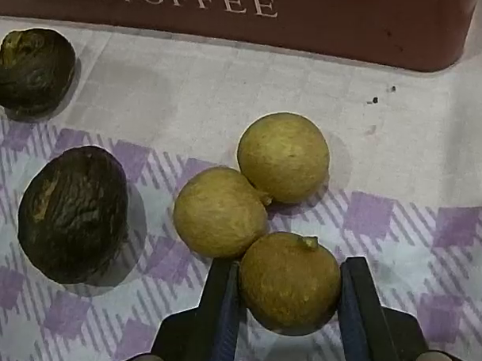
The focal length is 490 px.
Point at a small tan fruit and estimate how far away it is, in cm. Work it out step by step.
Position in the image: (288, 281)
Edges: (289, 232), (289, 336)
Apparent size = 336 - 232 = 104 px
Physical size ≈ 2.5 cm
Distance from the camera = focal length * physical size / apparent size = 490 * 2.5 / 104 = 11.8 cm
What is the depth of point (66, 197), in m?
0.118
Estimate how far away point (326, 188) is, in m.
0.140
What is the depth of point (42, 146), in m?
0.157
